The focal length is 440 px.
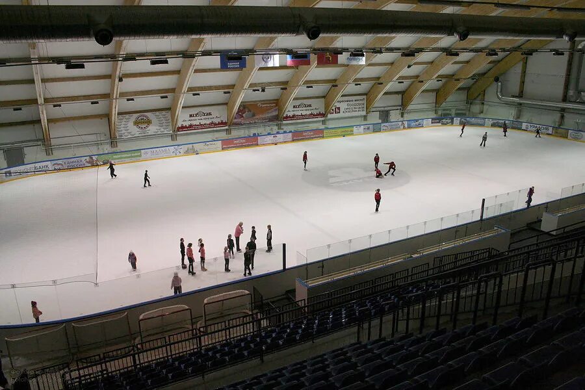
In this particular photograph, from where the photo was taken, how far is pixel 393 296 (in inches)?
439

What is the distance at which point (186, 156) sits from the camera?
98.5 ft

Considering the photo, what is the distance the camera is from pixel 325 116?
39.0 metres

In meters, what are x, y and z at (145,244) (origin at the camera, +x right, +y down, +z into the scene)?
(-5.61, 1.90, 16.64)

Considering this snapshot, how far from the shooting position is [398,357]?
634 centimetres

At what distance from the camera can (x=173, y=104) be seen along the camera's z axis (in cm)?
3112

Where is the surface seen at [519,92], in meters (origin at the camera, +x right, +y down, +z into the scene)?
(22.06, -9.94, 42.38)

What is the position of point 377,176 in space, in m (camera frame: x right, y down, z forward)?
(4.69, -1.02, 23.95)

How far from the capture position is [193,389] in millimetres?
7961

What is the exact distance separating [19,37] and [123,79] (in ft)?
53.9

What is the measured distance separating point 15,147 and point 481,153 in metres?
30.1

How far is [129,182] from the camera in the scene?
24.2 metres

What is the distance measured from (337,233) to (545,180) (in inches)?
530

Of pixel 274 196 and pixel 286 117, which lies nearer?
pixel 274 196

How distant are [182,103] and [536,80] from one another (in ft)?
107

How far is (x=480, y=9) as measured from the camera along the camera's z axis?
25578 mm

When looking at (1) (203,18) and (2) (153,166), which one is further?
(2) (153,166)

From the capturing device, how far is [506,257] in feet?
27.5

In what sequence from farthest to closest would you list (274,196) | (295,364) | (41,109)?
1. (41,109)
2. (274,196)
3. (295,364)

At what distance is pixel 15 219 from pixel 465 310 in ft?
62.2

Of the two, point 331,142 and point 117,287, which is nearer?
point 117,287

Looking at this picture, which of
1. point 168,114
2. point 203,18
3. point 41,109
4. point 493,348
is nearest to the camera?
point 493,348

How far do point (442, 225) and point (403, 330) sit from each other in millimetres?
7985
